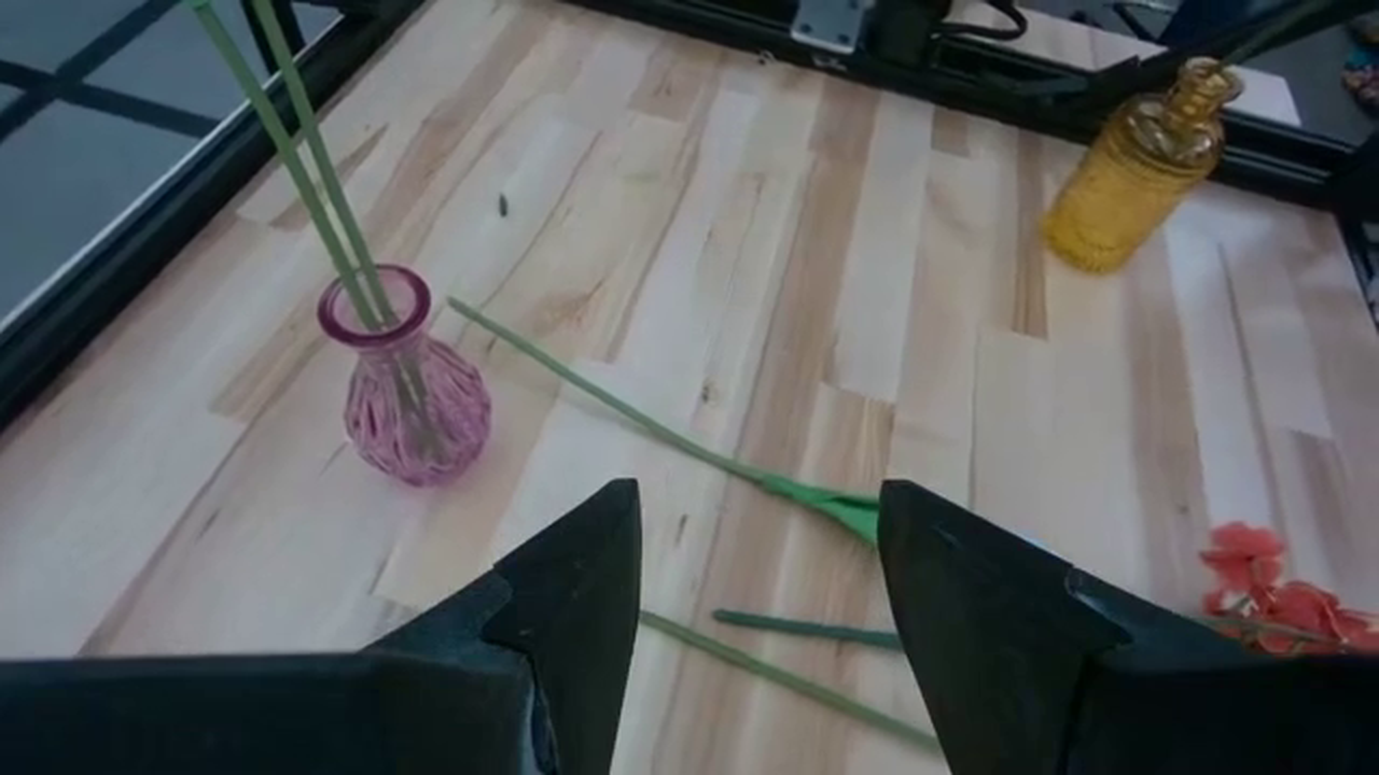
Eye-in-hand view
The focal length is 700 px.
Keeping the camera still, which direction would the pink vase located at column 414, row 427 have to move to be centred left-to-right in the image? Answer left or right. right
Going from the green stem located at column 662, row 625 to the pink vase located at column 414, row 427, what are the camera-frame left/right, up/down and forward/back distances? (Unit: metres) left by 0.101, up by 0.088, back by 0.020
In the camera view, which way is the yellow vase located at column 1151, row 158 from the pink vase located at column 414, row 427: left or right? right
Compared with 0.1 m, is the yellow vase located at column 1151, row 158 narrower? yes
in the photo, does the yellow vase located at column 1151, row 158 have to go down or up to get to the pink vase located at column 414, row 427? down
